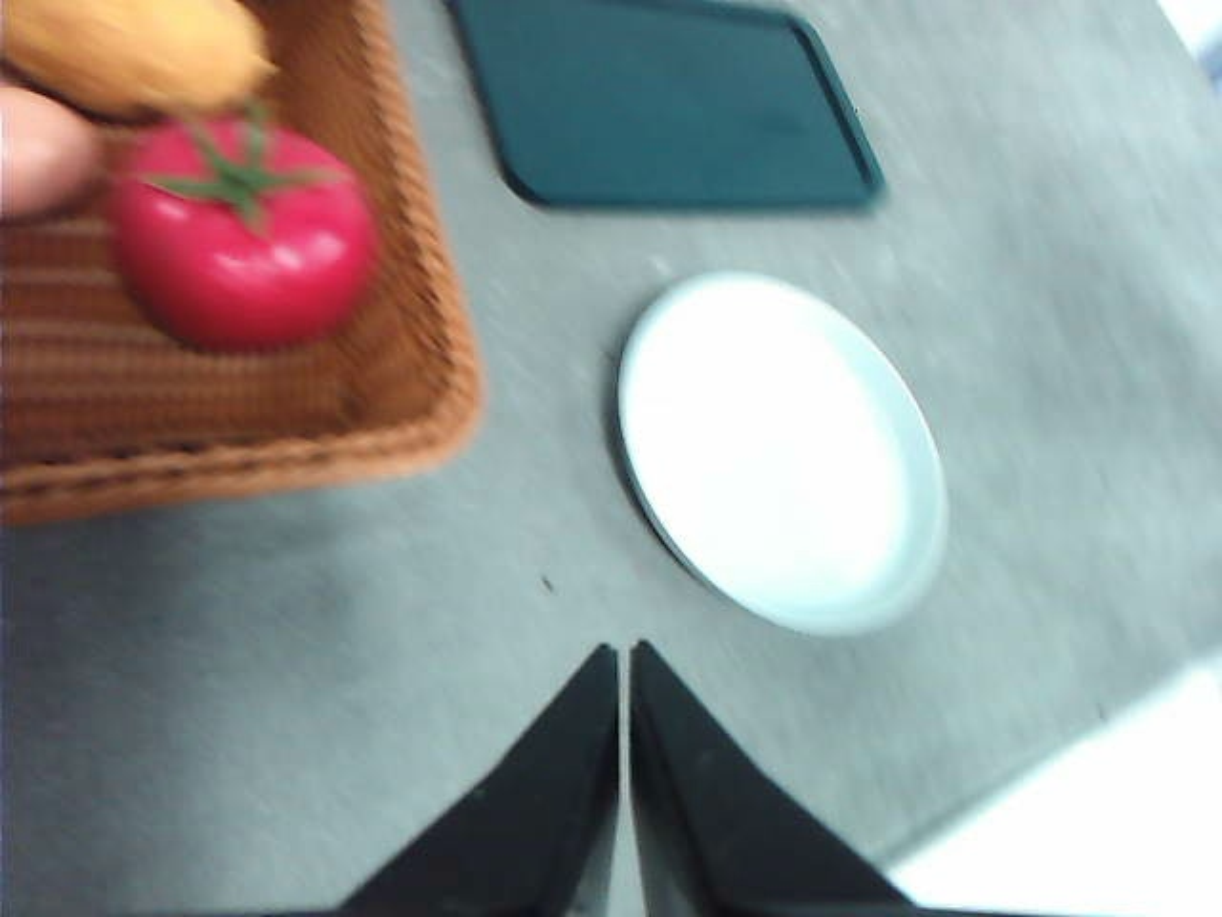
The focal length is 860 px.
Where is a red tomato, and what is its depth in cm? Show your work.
Pixel: (239, 255)
Opposite edges: (113, 257), (368, 209)
Apparent size = √((368 - 113)² + (257 - 209)²) = 259 px
True size ≈ 8.1 cm
Depth = focal length · true size / apparent size = 860 · 8.1 / 259 = 26.9 cm
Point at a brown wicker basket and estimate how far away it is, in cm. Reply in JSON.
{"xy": [411, 325], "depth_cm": 31.8}
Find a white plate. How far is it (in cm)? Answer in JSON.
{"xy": [783, 449], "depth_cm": 43.6}
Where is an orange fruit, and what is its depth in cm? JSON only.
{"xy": [144, 46], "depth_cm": 30.0}
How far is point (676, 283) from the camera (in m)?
0.454
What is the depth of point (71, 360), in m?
0.298
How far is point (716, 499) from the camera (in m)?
0.405
